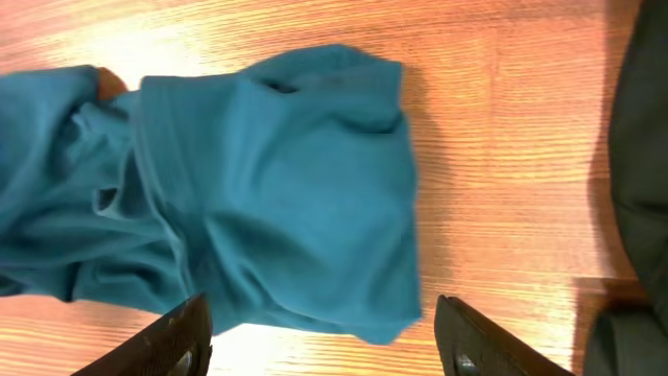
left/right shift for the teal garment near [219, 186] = left: 3.1 inches
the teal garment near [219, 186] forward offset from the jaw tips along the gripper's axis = 5.6 inches
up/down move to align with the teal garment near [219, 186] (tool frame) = down: 1.0 inches
